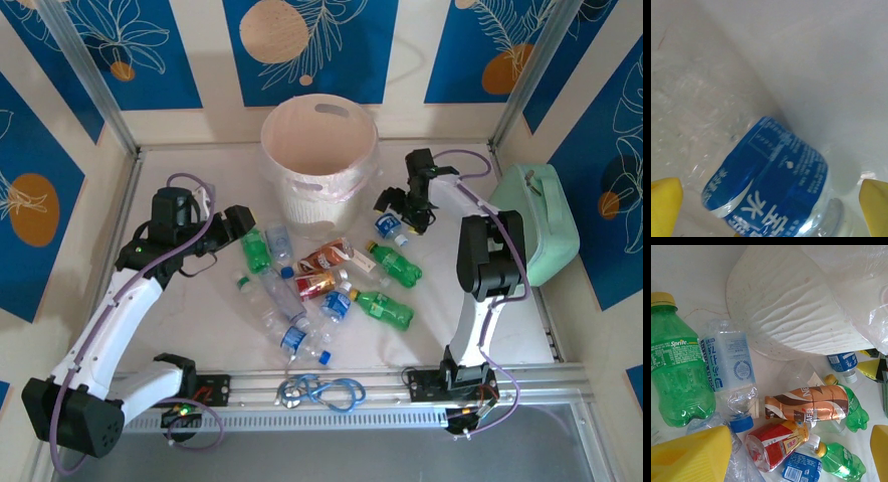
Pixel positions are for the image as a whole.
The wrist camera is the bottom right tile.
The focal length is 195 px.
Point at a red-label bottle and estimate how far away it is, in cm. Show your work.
Position in the image: (777, 443)
Edges: (751, 457), (806, 425)
Size in pixels = √((806 − 751)² + (457 − 425)²) = 64 px
Actual size ≈ 10.3 cm
Depth = focal length × actual size / size in pixels = 195 × 10.3 / 64 = 31.4 cm
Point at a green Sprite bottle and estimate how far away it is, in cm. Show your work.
Position in the image: (673, 378)
Edges: (654, 291), (692, 419)
Size in pixels = √((692 − 654)² + (419 − 291)²) = 134 px
Actual size ≈ 15.6 cm
Depth = focal length × actual size / size in pixels = 195 × 15.6 / 134 = 22.7 cm
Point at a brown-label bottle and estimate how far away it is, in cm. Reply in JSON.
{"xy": [809, 404], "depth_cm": 30.6}
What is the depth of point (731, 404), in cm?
26.3
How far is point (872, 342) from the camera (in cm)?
20.5
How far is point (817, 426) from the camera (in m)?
0.431
